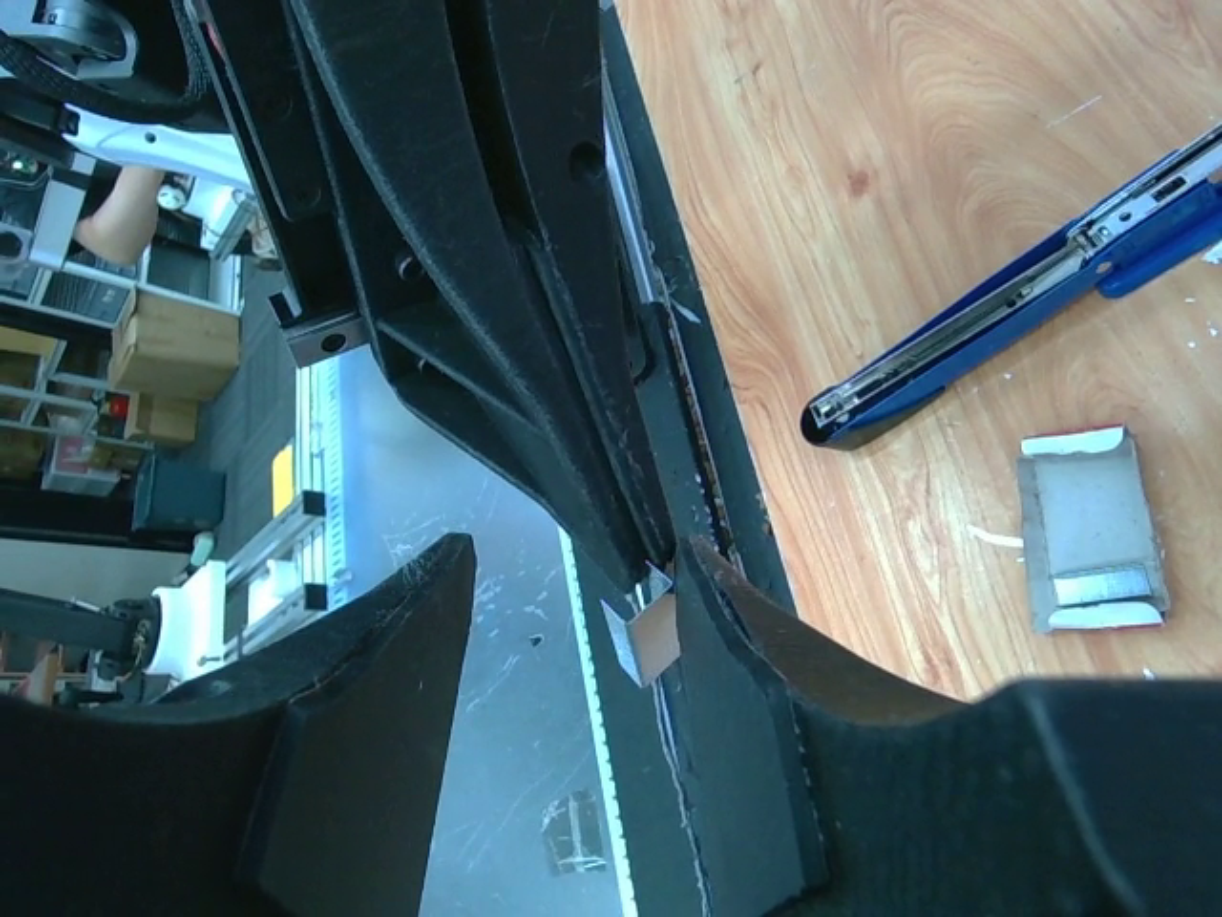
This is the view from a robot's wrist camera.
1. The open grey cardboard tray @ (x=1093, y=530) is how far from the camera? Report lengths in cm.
29.7 cm.
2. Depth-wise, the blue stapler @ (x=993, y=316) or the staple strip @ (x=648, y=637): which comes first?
The staple strip.
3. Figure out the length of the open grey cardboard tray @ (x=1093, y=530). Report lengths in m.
0.077 m.
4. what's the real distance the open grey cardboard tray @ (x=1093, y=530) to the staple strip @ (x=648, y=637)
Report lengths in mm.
240 mm.
